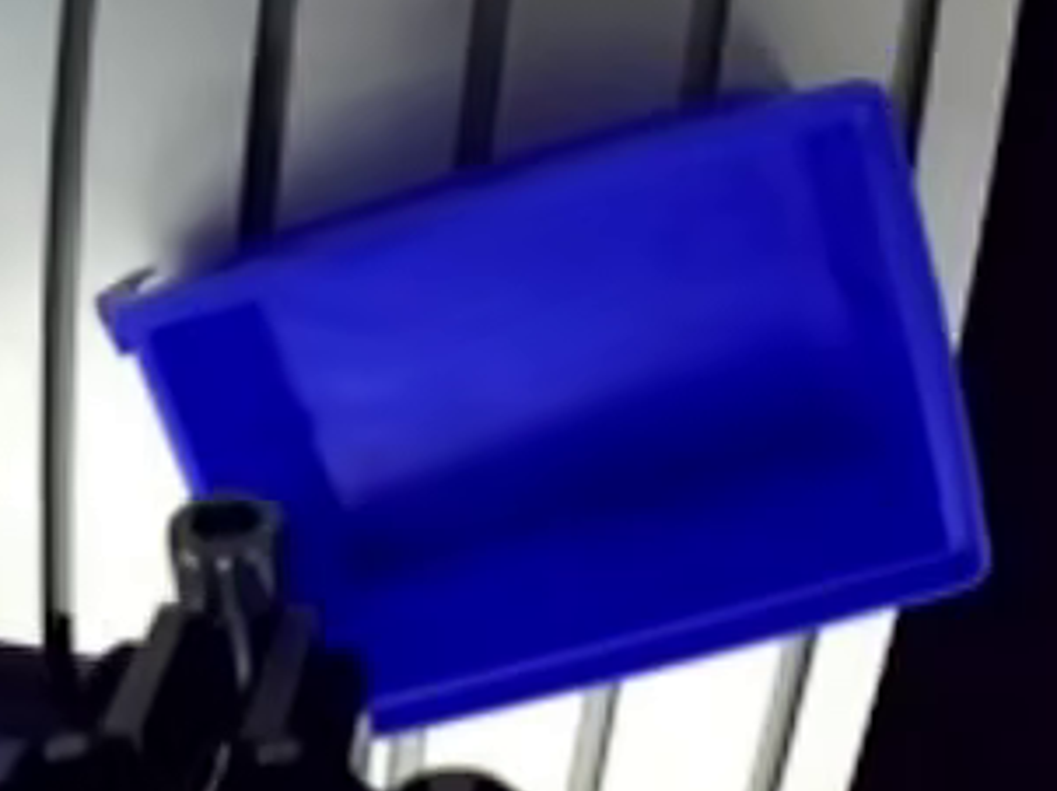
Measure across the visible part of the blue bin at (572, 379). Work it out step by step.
Physical size ≈ 10.5 cm
Edge pixels: (488, 172), (619, 677)
Apparent size = √((619 − 488)² + (677 − 172)²) = 522 px
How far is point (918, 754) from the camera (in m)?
1.449
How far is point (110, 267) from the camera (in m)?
0.321
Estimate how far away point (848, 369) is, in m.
0.320
